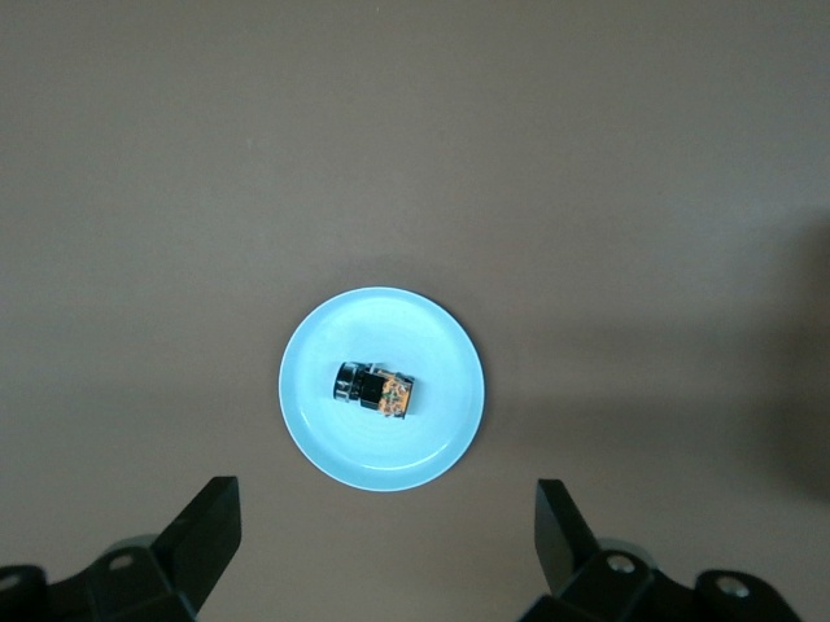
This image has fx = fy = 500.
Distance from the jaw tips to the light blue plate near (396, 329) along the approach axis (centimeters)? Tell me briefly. 29.8 centimetres ahead.
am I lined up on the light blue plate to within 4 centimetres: Yep
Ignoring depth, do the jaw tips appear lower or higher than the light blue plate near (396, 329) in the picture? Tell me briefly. The jaw tips are lower in the picture.
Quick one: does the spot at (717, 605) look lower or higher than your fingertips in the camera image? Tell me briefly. The spot at (717, 605) is lower in the camera image.
